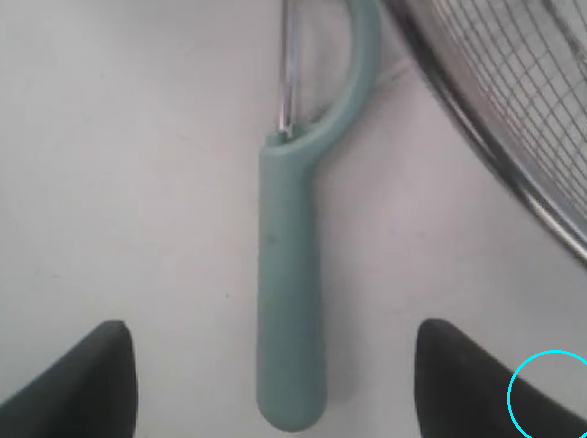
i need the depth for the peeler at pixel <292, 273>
18.5 centimetres
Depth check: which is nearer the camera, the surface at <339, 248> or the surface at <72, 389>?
the surface at <72, 389>
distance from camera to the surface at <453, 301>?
20.4 centimetres
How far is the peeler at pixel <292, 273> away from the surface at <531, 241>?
8.0 centimetres
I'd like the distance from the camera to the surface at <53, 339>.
20.5 centimetres
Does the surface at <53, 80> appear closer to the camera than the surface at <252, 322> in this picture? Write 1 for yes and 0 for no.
1
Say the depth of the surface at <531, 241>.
19.7 centimetres
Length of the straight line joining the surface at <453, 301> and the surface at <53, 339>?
14.0 centimetres
